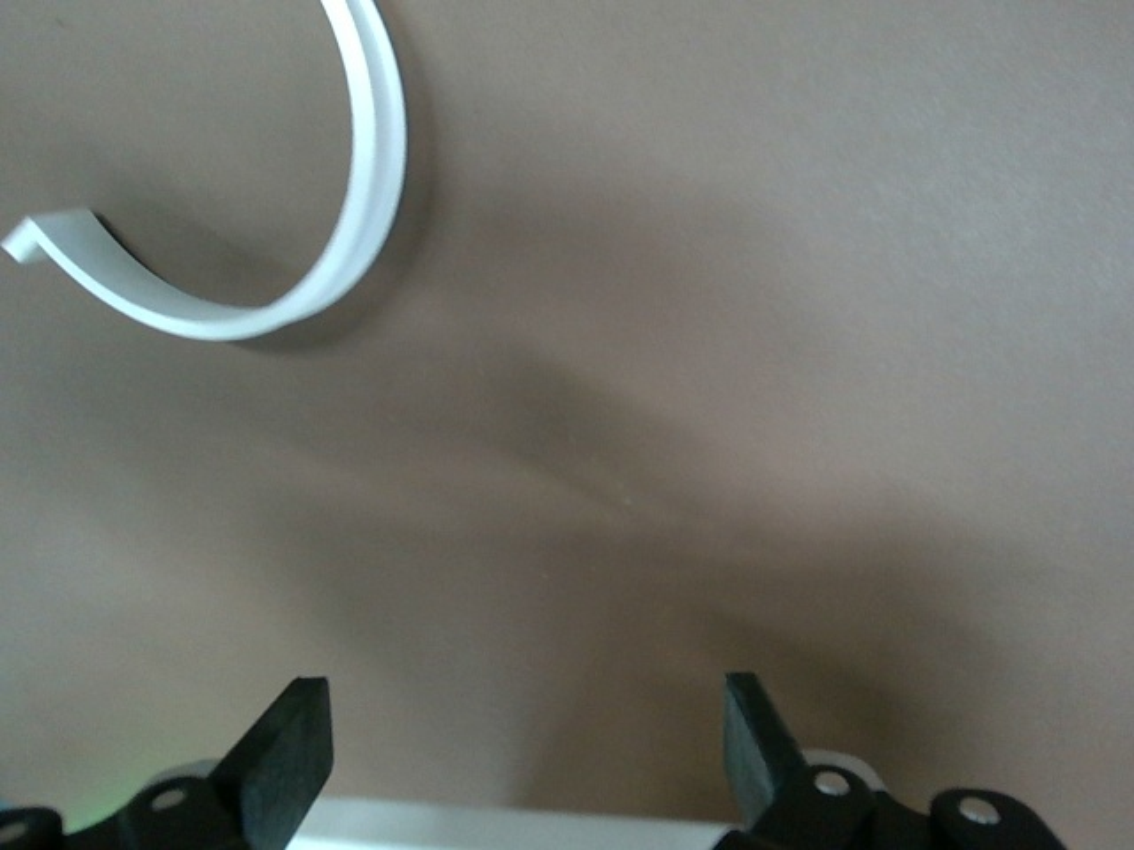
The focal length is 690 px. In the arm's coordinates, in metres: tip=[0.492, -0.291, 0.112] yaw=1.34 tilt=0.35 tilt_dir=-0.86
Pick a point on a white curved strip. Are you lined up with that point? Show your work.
White curved strip: at (68, 238)
Spot straight below the gripper: (608, 484)
Offset right in the picture ≈ -0.211 m
Offset up in the picture ≈ 0.096 m
Picture right, in the arm's axes = (cos(yaw), sin(yaw)) = (cos(1.34), sin(1.34)) = (0.229, 0.973)
Picture up, in the arm's axes = (-sin(yaw), cos(yaw)) = (-0.973, 0.229)
Move = offset right × picture right + offset up × picture up = -0.211 × (0.229, 0.973) + 0.096 × (-0.973, 0.229) = (-0.142, -0.183) m
Target = tip + move = (0.492, -0.291) + (-0.142, -0.183) = (0.350, -0.474) m
Length of the move = √((-0.142)² + (-0.183)²) = 0.232 m
Lined up (within 0.02 m)? 0.232 ≥ 0.02, so no
